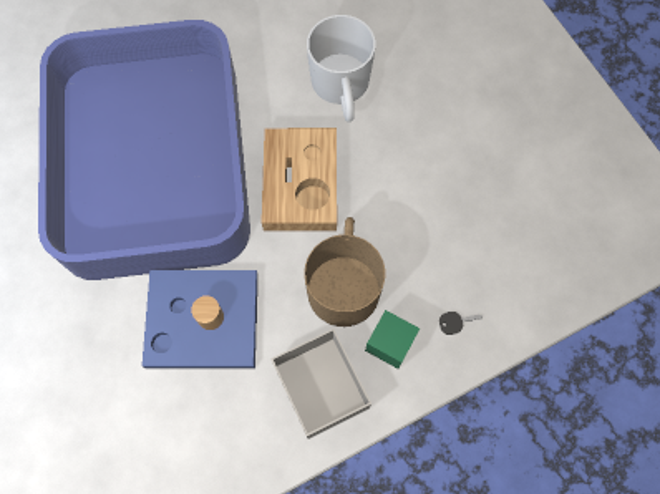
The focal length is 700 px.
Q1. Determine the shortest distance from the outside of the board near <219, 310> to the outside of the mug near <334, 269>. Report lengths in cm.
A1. Around 5.4 centimetres

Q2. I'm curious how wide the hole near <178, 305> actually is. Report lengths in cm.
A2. Around 1.8 centimetres

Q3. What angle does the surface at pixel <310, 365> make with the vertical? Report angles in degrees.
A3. Around 90°

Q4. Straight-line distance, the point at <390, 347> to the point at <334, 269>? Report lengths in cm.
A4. Around 11.6 centimetres

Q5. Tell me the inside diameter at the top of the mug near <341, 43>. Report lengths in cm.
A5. Around 7.2 centimetres

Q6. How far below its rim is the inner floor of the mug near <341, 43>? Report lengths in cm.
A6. Around 6.7 centimetres

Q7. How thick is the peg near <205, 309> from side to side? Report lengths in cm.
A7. Around 2.8 centimetres

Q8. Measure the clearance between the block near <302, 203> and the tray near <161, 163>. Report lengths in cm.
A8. Around 1.5 centimetres

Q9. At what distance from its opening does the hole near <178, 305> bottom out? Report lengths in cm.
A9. Around 1.1 centimetres

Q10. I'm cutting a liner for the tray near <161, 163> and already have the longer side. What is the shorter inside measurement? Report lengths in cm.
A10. Around 19.8 centimetres

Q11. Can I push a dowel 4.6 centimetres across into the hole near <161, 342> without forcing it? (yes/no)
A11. No

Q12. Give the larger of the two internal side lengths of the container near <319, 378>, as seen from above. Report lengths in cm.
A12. Around 8.0 centimetres

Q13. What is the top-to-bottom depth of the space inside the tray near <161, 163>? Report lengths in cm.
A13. Around 5.6 centimetres

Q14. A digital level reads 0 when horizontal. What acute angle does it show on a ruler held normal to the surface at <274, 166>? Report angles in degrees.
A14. Around 90°

